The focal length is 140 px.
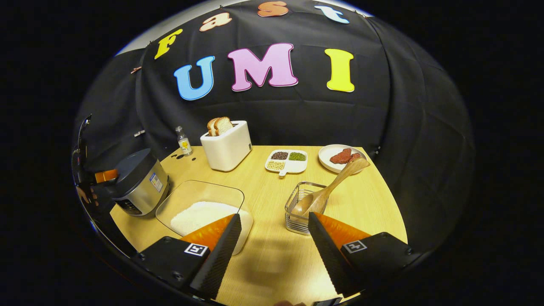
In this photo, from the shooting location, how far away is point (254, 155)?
618 millimetres

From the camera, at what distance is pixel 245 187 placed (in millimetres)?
432

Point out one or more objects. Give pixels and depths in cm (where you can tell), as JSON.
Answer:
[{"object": "white toaster", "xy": [227, 146], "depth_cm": 47.4}, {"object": "wire chopstick holder", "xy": [302, 212]}, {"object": "plate", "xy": [327, 155], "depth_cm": 55.0}, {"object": "small bottle", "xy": [183, 144], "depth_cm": 62.6}, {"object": "wooden spoon", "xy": [329, 189], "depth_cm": 23.6}, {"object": "tabletop", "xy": [272, 255], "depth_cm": 21.7}]

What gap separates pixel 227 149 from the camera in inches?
18.74

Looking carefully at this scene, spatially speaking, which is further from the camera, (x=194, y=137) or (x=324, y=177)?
(x=194, y=137)

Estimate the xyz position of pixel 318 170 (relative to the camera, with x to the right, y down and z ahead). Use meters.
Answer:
(0.170, 0.060, 0.476)

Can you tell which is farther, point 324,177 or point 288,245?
point 324,177

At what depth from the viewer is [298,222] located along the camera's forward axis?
240 mm

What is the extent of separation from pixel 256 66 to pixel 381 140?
3.019ft

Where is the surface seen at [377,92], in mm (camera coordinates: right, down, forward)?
(627, -431, 542)

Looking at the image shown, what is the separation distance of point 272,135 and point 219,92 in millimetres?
415

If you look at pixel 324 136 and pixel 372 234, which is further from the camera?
pixel 324 136

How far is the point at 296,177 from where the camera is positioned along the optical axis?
458 mm

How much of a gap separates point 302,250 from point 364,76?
91.5 cm

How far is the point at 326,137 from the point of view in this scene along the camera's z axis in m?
0.74

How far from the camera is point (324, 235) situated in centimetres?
9.0

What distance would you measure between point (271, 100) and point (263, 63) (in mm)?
238

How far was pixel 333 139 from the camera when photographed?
743mm
